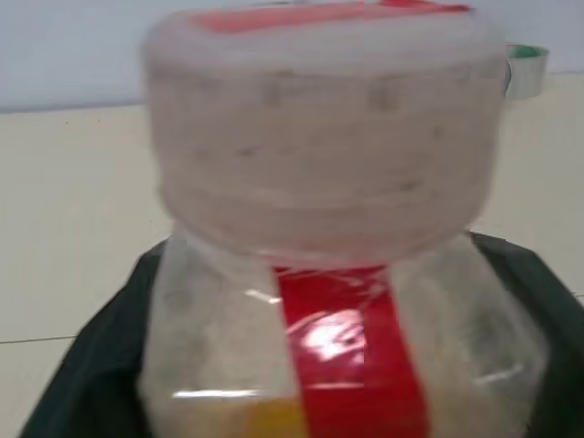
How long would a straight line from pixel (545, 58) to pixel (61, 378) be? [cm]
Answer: 53.3 cm
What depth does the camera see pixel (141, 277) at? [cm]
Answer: 7.1 cm
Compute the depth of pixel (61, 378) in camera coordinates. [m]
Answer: 0.065 m
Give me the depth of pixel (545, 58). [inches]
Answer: 17.9 in
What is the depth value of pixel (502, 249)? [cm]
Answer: 7.6 cm
